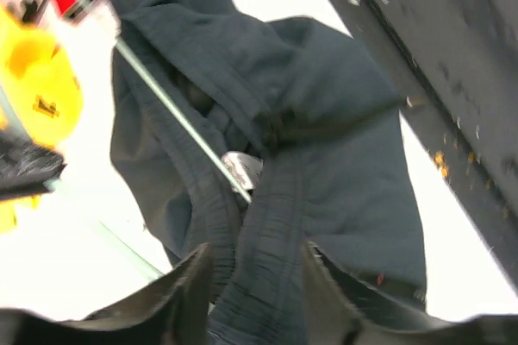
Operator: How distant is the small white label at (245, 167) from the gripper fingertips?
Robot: I estimate 145 millimetres.
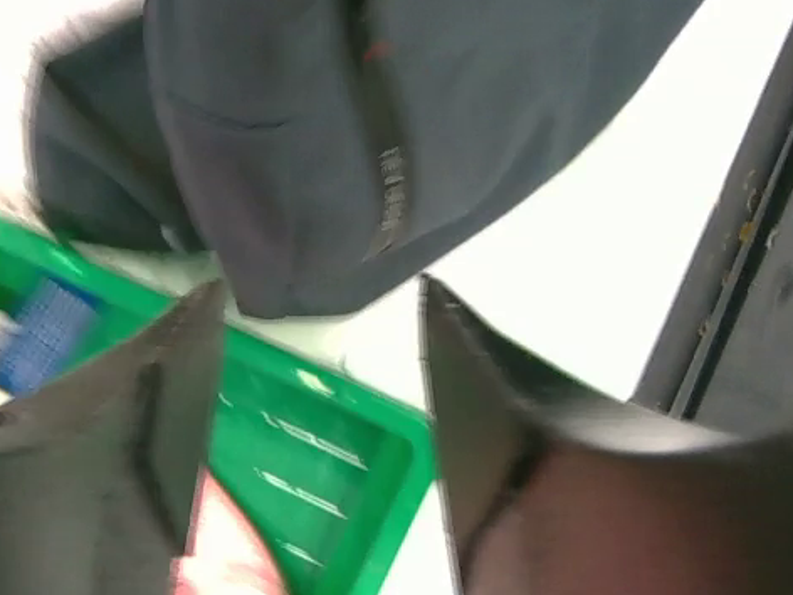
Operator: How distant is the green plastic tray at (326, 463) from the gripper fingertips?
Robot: I estimate 209 millimetres.
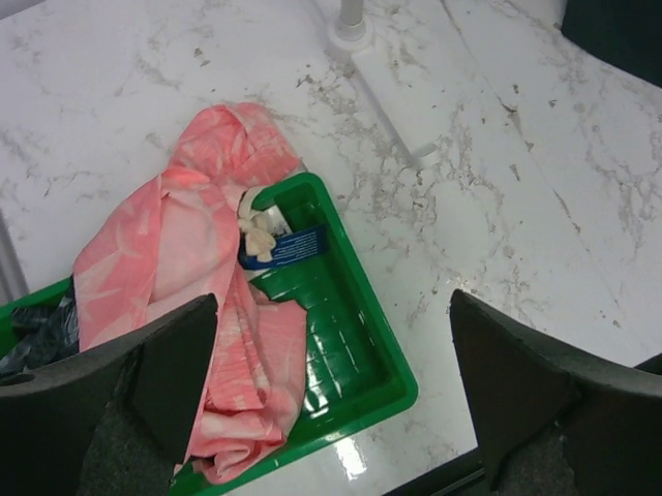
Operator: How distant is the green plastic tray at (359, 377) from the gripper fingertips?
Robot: I estimate 307 millimetres.
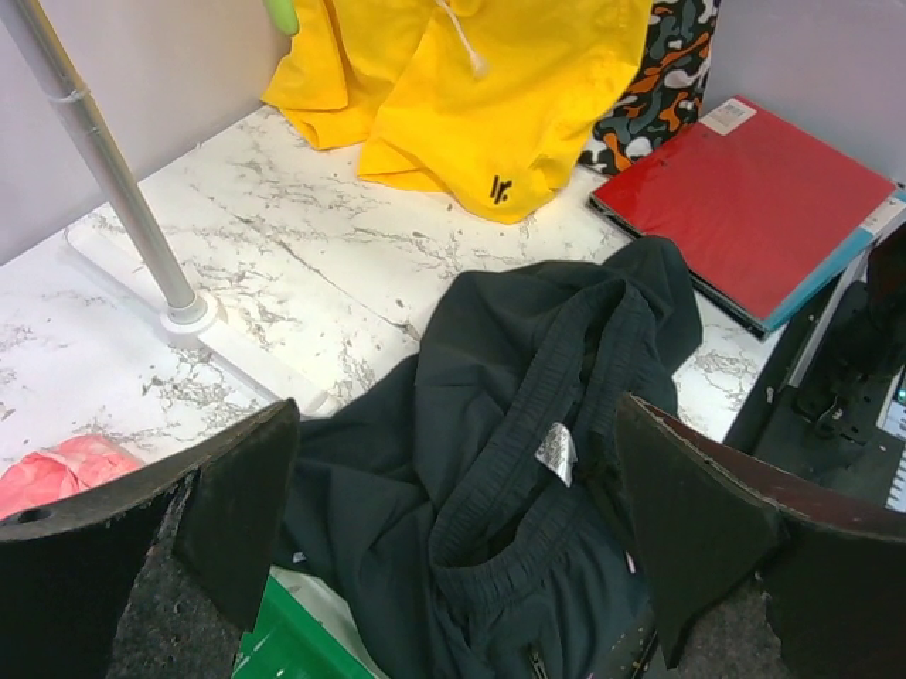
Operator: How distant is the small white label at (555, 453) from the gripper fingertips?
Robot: I estimate 323 millimetres.
